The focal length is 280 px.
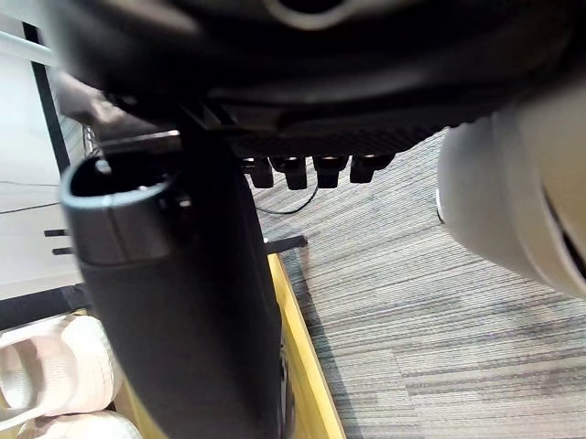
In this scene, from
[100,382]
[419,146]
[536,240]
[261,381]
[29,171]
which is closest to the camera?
[261,381]

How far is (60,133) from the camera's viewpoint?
3.535 ft

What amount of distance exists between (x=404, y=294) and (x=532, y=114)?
0.53 metres

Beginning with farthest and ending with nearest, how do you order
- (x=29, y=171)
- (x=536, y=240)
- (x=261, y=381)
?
(x=29, y=171)
(x=536, y=240)
(x=261, y=381)

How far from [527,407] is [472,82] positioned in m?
0.64

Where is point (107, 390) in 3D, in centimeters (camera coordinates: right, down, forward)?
(-14.9, 13.0, 20.8)

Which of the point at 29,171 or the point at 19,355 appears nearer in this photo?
the point at 19,355

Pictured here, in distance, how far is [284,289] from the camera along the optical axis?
21.95 inches

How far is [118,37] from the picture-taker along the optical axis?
3.8 cm

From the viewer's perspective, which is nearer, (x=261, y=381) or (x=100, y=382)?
(x=261, y=381)

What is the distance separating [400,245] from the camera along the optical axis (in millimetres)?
538

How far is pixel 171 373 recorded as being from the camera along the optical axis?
0.175ft

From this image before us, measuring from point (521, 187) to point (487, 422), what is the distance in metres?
0.62

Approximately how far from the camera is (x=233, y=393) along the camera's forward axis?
0.196 ft

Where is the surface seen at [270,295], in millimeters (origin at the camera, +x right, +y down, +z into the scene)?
(-9, 21, 79)

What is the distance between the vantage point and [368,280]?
573 mm

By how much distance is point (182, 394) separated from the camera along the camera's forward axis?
0.06 metres

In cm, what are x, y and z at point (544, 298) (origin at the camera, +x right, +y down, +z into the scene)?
(39.3, 12.2, 44.0)

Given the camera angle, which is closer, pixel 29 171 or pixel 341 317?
pixel 341 317

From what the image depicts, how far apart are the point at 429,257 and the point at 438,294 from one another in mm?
70

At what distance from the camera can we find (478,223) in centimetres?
10.8

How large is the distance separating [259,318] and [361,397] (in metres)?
0.66
